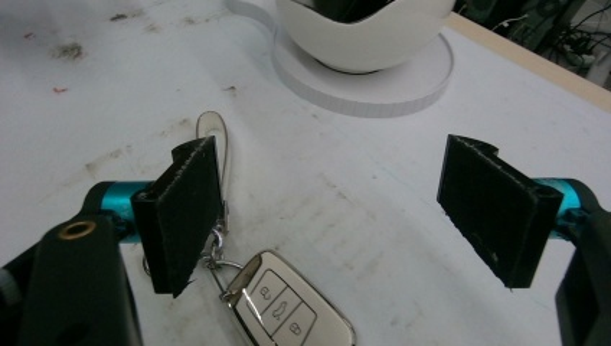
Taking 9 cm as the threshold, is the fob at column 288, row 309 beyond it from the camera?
Yes.

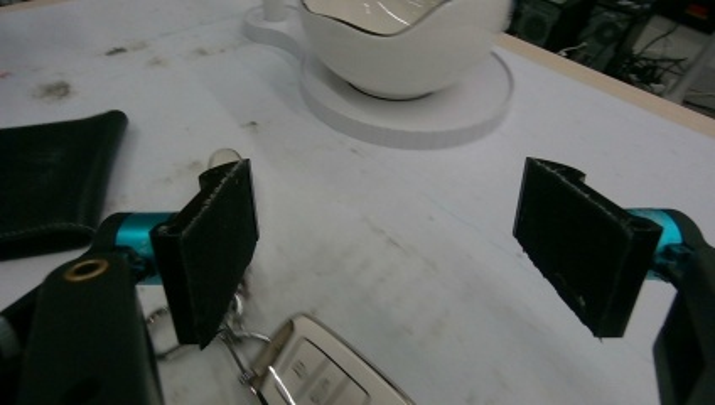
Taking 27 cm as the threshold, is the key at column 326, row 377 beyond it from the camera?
No.

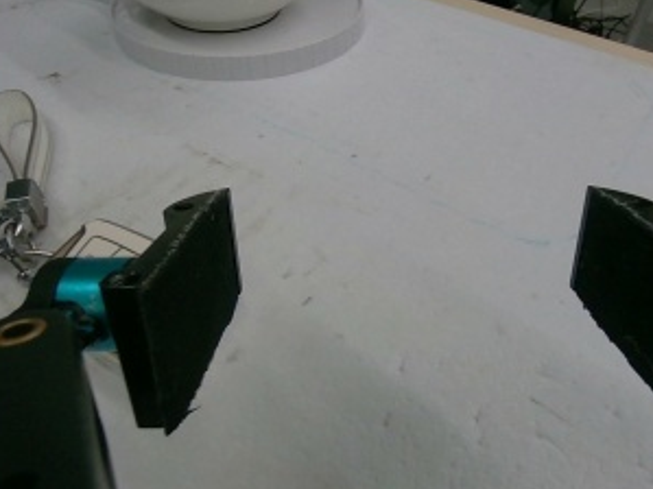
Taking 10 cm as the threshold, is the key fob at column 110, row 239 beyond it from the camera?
Yes.

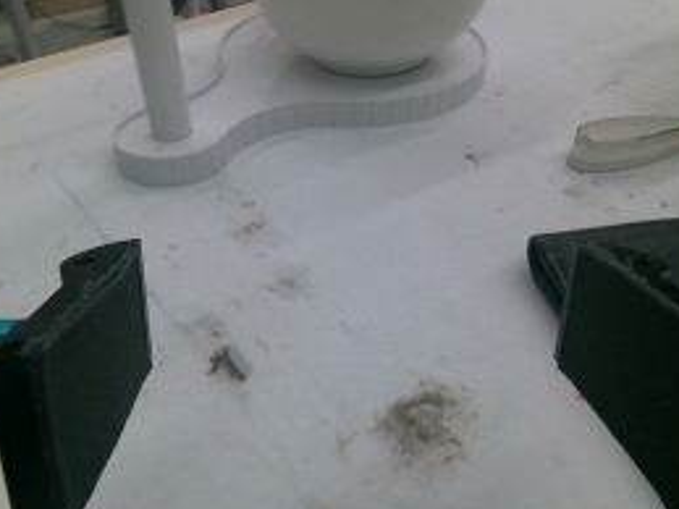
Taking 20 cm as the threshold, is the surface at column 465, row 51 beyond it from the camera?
Yes.

